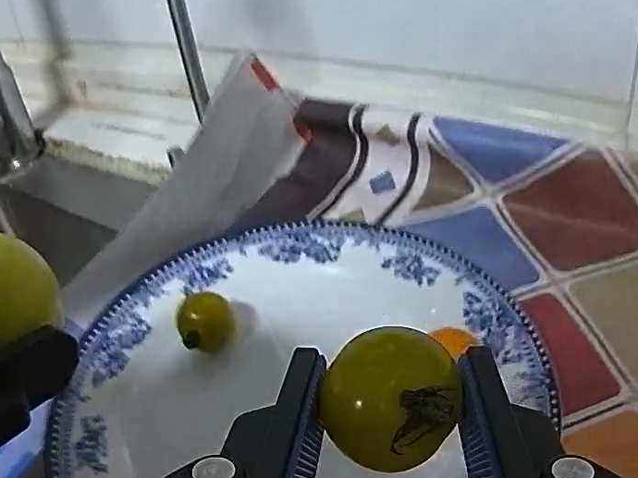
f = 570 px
Towing the small green fruit at pixel (205, 322) and the small green tomato at pixel (390, 400) away from the lens together, is the small green tomato at pixel (390, 400) the trailing one?
Yes
Along the image's horizontal, which way should someone push the small green tomato at pixel (390, 400) to move it toward the small green fruit at pixel (205, 322), right or left?
Left
If the photo were cut along a vertical line running between the small green tomato at pixel (390, 400) and the small green fruit at pixel (205, 322), which piece would hold the small green fruit at pixel (205, 322), the right or left one?
Left
Does reaching the small green tomato at pixel (390, 400) with the camera take a longer move than reaching the small green fruit at pixel (205, 322)?
No
